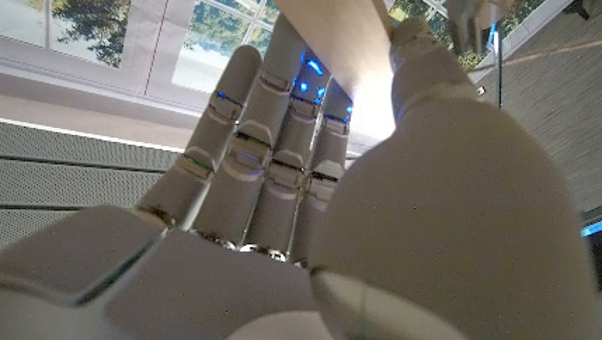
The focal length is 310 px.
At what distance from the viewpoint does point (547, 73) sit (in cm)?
165.9

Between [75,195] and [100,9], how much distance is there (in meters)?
0.99

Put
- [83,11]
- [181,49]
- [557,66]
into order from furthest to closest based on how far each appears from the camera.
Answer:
[557,66], [181,49], [83,11]

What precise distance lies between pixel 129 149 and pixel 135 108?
855 mm

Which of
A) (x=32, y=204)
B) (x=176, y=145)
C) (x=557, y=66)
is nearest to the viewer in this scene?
(x=176, y=145)

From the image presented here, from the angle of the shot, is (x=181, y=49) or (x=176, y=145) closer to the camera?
(x=181, y=49)

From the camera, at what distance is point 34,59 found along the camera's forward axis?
60.4cm

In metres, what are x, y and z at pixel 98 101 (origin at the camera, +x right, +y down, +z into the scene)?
(-0.462, -0.143, 0.718)

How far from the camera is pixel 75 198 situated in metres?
1.28

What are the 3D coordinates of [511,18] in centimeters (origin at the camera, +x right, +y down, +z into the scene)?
(55.7, -36.8, 83.2)

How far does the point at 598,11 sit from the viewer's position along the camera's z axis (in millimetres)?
1516

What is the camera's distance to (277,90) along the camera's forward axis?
119mm

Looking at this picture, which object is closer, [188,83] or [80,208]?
[188,83]

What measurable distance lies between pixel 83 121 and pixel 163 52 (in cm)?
26.5

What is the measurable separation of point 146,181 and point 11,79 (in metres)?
0.88

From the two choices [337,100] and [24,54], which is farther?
[24,54]

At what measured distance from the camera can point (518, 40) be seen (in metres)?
0.88

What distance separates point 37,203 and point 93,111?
0.75 m

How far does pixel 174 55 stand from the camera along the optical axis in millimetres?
666

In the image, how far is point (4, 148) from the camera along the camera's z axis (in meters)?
1.24

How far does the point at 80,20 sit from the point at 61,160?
3.258 feet

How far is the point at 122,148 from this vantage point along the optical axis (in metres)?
1.49

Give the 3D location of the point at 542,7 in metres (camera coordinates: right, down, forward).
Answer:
(0.628, -0.389, 0.818)
